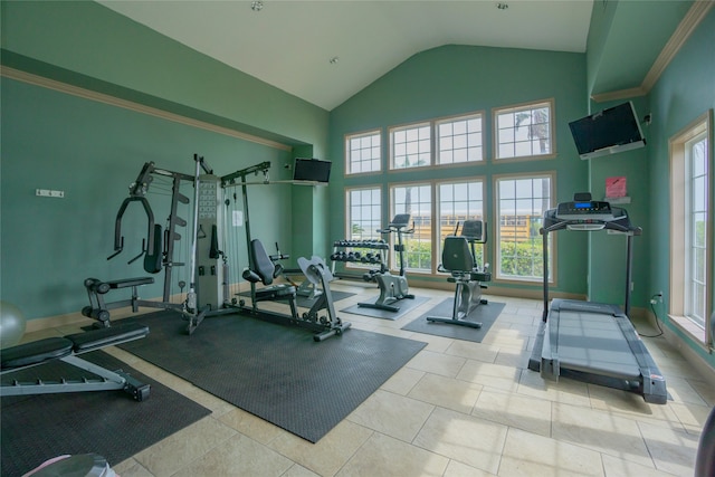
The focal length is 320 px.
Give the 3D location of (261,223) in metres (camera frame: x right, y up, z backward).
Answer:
(-2.05, 0.31, -6.94)

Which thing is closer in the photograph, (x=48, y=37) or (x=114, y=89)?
(x=48, y=37)

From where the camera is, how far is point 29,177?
398 cm

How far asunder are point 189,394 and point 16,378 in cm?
165

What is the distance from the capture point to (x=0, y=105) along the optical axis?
3.79 metres

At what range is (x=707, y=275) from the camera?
8.89ft

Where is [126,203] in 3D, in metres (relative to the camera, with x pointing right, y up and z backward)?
(-2.90, 0.43, -4.07)

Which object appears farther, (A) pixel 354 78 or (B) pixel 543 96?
(A) pixel 354 78

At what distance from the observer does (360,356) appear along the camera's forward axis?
3.15m

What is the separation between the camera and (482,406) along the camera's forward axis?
2273mm

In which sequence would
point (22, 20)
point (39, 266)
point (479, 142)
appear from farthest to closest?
1. point (479, 142)
2. point (39, 266)
3. point (22, 20)

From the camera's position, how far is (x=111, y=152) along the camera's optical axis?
4680mm

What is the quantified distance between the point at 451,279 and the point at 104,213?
4968 millimetres

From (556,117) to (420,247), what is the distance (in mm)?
3297

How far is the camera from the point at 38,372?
2.87 meters

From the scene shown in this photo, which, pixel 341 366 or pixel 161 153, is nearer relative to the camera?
pixel 341 366

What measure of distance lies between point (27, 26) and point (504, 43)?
6.60m

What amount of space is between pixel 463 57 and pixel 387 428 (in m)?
6.56

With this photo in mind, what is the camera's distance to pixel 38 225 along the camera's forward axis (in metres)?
4.05

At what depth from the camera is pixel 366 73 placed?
693 centimetres

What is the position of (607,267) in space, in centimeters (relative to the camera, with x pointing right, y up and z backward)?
(346, -40, -449)

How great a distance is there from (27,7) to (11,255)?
9.10 ft

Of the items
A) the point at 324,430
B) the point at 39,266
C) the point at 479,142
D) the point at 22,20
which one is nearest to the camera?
the point at 324,430
